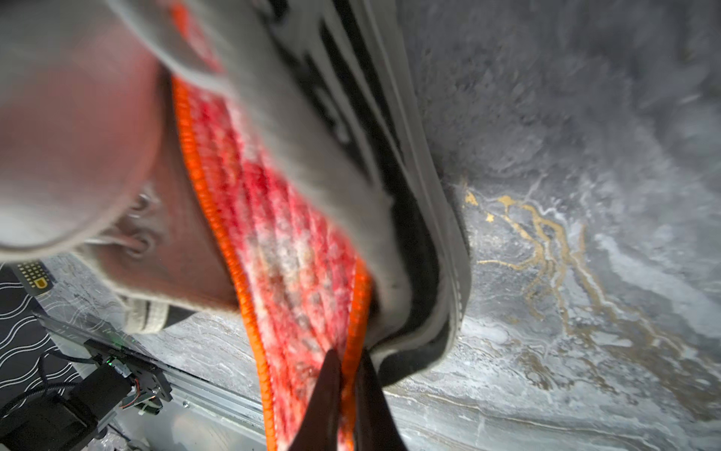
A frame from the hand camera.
further back: pixel [85, 312] or pixel [422, 34]: pixel [85, 312]
further back: pixel [446, 374] or pixel [482, 27]: pixel [446, 374]
pixel [589, 185] camera depth (centimeters): 10.8
pixel [520, 208] to pixel [482, 27] straight line (centimeters): 7.5
measured depth of pixel [434, 136] (centimeters): 12.1
distance from camera to pixel [520, 208] (centimeters): 12.1
pixel [434, 136] to pixel [85, 312] straight line (centimeters): 57.2
pixel [446, 374] → pixel [589, 185] length (centimeters): 14.3
